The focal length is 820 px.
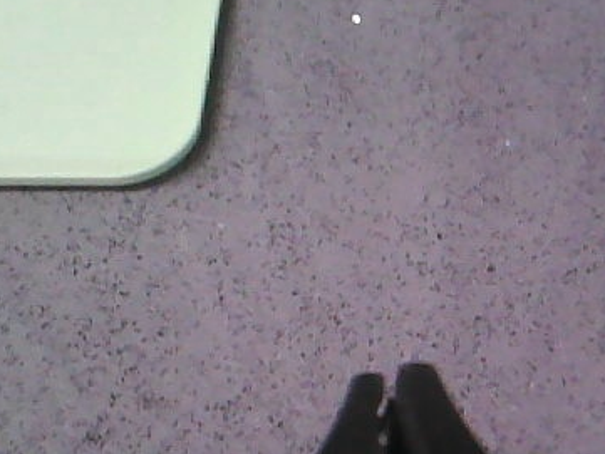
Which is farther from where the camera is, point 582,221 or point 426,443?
point 582,221

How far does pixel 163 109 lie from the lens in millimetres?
399

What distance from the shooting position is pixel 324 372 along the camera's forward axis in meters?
0.32

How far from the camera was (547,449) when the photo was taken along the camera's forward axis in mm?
299

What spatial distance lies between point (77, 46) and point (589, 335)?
0.28 m

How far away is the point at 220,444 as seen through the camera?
0.31 m

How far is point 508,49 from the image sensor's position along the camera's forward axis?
41.2cm

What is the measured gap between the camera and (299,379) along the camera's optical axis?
0.32 meters

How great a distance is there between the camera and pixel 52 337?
1.126 ft

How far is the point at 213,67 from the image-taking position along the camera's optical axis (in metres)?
0.42

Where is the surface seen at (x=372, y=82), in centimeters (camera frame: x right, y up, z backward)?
(3.5, 7.1, -40.5)

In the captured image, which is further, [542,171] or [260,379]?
[542,171]

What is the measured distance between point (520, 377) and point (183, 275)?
0.14 metres

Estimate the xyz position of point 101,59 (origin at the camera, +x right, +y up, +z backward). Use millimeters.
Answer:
(-99, 83, -422)

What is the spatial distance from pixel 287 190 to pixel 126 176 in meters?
0.07

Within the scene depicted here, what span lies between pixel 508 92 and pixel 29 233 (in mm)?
229

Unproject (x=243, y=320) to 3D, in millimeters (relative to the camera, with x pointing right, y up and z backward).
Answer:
(-23, -38, -339)

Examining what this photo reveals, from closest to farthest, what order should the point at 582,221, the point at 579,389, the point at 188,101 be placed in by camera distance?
the point at 579,389 < the point at 582,221 < the point at 188,101

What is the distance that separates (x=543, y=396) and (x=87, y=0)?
0.31 metres

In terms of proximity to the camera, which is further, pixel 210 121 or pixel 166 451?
pixel 210 121

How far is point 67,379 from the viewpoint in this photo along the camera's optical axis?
33.2cm

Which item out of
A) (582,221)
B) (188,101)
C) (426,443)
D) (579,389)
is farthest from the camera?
(188,101)

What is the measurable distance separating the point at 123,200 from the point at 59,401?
93 millimetres
